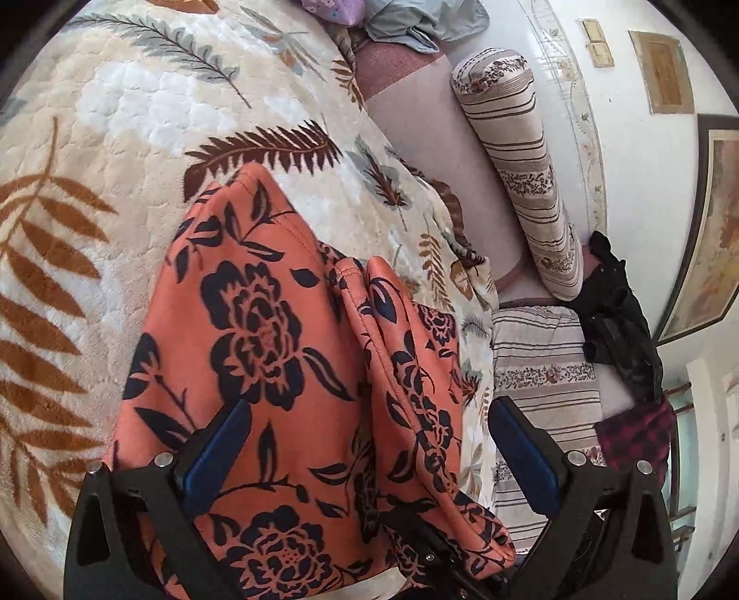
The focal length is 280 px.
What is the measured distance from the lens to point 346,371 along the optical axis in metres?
0.19

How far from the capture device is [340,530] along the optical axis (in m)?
0.15

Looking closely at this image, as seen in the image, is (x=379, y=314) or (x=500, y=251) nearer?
(x=379, y=314)

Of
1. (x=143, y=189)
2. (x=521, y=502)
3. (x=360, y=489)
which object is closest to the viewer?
(x=143, y=189)

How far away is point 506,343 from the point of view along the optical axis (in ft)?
2.53

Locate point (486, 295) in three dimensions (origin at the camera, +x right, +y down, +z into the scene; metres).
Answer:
(0.340, -0.064, 0.767)

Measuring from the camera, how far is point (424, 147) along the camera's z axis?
0.50 metres

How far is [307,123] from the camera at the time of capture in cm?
24.8

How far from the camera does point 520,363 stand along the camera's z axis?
73.9 centimetres

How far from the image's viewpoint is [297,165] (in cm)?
23.4

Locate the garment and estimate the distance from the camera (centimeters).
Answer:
(259, 346), 13.7 centimeters

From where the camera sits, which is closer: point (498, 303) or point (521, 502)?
point (521, 502)

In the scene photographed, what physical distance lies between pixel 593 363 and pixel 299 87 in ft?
3.26

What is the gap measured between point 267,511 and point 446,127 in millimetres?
643

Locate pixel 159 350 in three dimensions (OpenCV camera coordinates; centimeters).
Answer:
(-8.1, 1.3, 8.8)

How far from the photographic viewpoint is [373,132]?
1.353ft

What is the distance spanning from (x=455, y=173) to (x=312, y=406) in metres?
0.58

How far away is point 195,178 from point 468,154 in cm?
56.7
